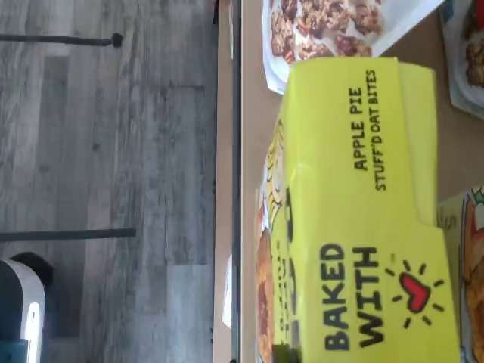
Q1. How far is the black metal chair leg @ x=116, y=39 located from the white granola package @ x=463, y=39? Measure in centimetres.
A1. ~96.2cm

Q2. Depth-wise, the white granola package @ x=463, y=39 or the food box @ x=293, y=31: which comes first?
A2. the food box

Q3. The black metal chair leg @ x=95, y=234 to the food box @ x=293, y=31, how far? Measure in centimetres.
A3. ~82.5cm

